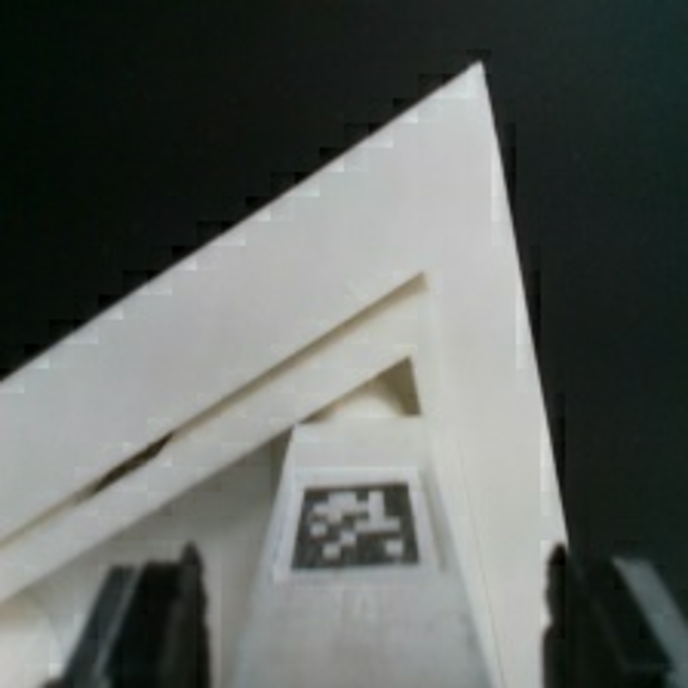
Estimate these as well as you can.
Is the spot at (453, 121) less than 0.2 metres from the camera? yes
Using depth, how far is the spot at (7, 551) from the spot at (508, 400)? 0.123 metres
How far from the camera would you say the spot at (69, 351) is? 0.114 metres
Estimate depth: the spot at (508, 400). 0.112 metres
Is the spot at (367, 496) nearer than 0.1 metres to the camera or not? yes
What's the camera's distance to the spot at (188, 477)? 0.117 metres
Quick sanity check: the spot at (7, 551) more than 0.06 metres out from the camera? yes
